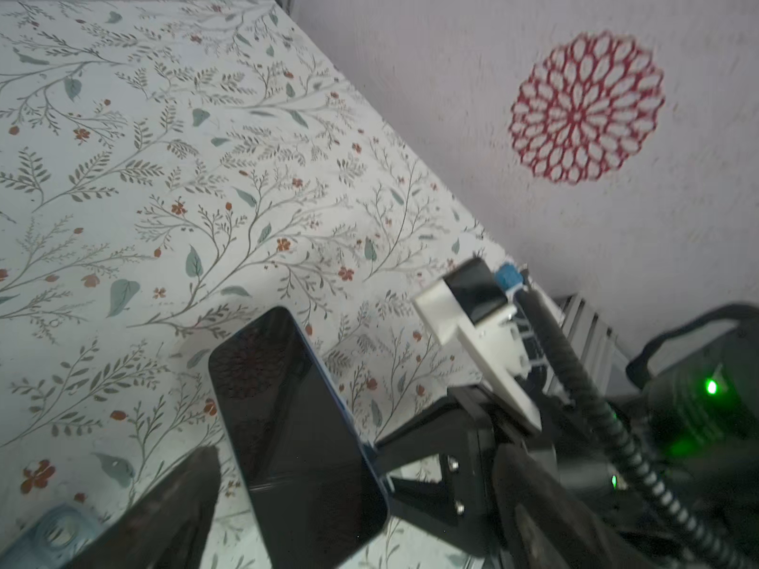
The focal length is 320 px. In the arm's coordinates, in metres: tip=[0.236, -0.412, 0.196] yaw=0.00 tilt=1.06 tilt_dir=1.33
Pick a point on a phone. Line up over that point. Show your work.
Phone: pixel (316, 490)
Spot straight below the gripper: (276, 478)
Gap right in the image ≈ 0.023 m
Gap up in the image ≈ -0.006 m
Image right, in the arm's axes = (cos(yaw), sin(yaw)) = (cos(0.00), sin(0.00)) = (1.000, 0.000)
Image up, in the arm's axes = (-sin(yaw), cos(yaw)) = (0.000, 1.000)
Move = gap right × image right + gap up × image up = 0.023 × (1.000, 0.000) + (-0.006) × (0.000, 1.000) = (0.023, -0.006) m
Target = tip + move = (0.236, -0.412) + (0.023, -0.006) = (0.259, -0.418) m
Distance to move = √(0.023² + (-0.006)²) = 0.024 m
Lined up before moving (within 0.02 m)? 0.024 ≥ 0.02, so no
